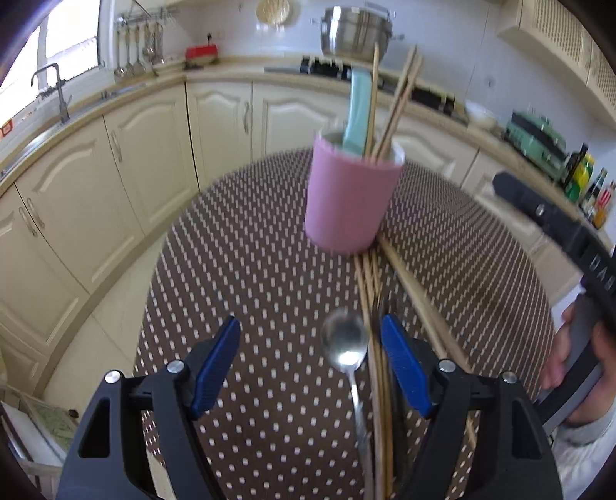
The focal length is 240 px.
What's farther from the viewpoint: the spot at pixel (390, 157) or the spot at pixel (298, 149)?
That's the spot at pixel (298, 149).
what is distance of the spot at pixel (369, 148) to the camera
(Unit: cm)
The camera is 20.5 centimetres from the spot at pixel (369, 148).
Please identify which of the spot at pixel (476, 396) and the spot at pixel (413, 322) is nearest the camera.
The spot at pixel (476, 396) is closer.
Could you estimate how far the spot at pixel (333, 270) is from the camera, in cm?
Close to 23.2 centimetres.
what depth is the spot at pixel (173, 276) at
(Unit: cm)
Roughly 20.3 centimetres from the viewpoint.
